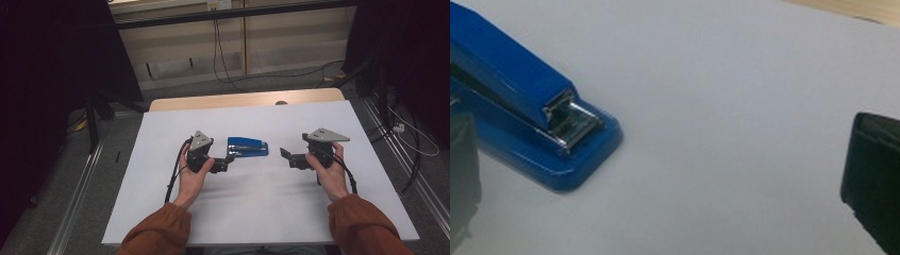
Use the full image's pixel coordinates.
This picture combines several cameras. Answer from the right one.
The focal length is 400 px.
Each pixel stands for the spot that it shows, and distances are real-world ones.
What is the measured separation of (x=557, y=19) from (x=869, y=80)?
0.719ft

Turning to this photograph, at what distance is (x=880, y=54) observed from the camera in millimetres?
269

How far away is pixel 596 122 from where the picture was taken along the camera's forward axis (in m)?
0.197

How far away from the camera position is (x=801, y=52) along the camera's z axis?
0.884 ft

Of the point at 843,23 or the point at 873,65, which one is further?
the point at 843,23

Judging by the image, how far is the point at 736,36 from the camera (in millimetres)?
284

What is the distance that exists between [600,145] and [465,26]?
9.3cm

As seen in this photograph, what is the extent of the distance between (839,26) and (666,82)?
0.137 meters

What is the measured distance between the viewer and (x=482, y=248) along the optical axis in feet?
0.536

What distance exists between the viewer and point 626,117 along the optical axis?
0.223m

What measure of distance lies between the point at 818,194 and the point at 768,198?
0.022 meters

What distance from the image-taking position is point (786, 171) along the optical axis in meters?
0.198

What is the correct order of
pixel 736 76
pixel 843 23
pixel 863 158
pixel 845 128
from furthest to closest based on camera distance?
pixel 843 23, pixel 736 76, pixel 845 128, pixel 863 158

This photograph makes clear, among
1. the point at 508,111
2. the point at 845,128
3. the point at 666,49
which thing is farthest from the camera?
the point at 666,49

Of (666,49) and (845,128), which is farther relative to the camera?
(666,49)

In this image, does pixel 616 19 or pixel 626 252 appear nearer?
pixel 626 252

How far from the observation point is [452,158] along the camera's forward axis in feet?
0.243

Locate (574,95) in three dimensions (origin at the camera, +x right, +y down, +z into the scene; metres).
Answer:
(-0.050, -0.016, 0.192)

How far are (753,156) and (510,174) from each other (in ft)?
0.396

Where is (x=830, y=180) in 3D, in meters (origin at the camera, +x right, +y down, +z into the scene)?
(0.070, 0.024, 0.195)

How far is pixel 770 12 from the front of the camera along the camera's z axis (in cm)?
30.8

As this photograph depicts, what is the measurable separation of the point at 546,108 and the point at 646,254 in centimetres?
7.8

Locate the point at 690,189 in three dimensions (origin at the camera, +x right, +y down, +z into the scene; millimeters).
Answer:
(6, 28, 189)
